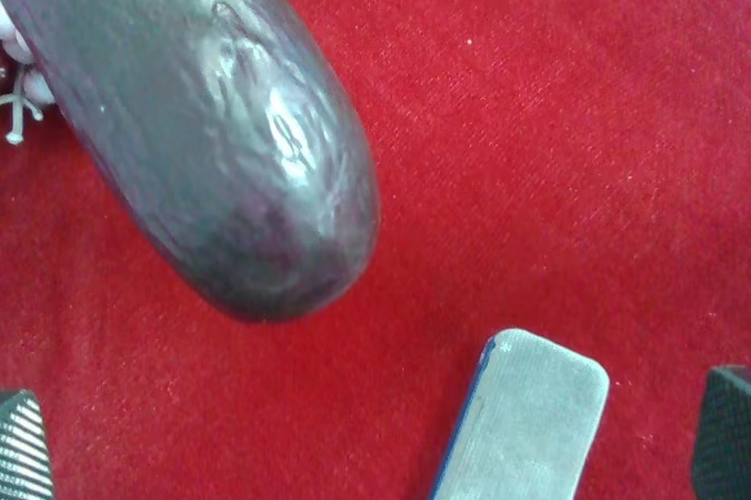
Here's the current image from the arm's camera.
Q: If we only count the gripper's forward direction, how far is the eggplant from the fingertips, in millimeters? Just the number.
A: 21
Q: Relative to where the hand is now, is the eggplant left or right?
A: left
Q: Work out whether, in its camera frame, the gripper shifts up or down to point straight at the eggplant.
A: up
